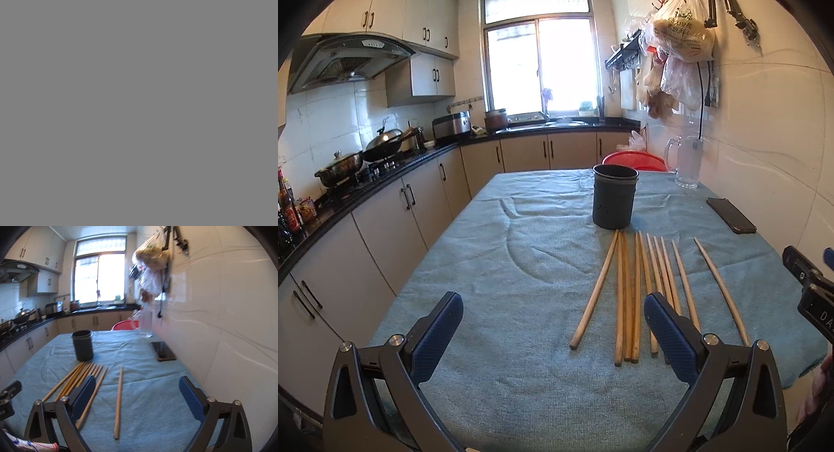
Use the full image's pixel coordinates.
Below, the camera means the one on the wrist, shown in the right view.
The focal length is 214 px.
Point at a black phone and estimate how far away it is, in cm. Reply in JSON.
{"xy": [730, 215], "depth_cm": 38.2}
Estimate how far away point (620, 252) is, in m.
0.315
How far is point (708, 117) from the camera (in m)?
0.574
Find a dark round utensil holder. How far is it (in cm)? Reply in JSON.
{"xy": [614, 197], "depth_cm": 34.4}
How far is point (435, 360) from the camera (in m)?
0.070
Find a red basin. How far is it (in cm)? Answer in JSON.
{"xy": [634, 161], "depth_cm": 104.8}
